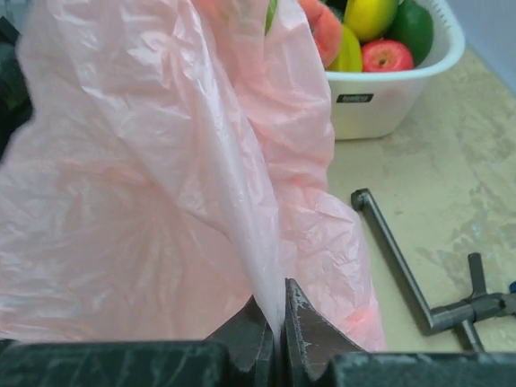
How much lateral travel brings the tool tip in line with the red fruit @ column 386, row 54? Maybe 5 inches right.
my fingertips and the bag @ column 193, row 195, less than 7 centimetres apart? Yes
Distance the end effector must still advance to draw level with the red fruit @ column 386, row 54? 15 inches or so.
